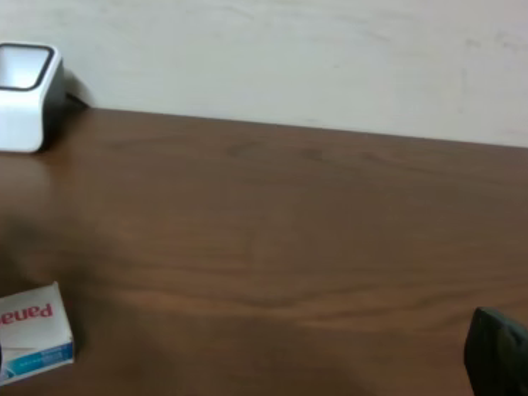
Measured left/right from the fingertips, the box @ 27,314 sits 12 cm left.
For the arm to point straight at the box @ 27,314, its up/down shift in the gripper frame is 11 cm down.
